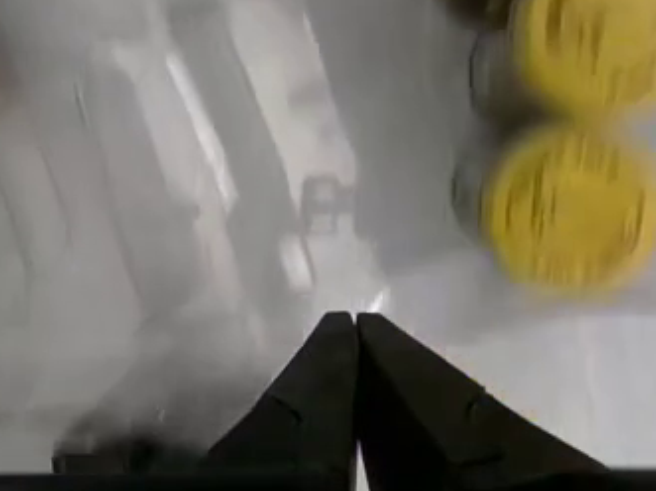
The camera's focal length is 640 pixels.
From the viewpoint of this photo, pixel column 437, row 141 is 29.8 centimeters away.
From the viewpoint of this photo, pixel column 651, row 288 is 29.7 centimeters away.
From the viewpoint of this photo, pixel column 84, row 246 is 32.2 centimeters away.
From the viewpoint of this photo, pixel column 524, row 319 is 30.5 centimeters away.
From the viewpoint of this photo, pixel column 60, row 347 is 32.9 centimeters away.
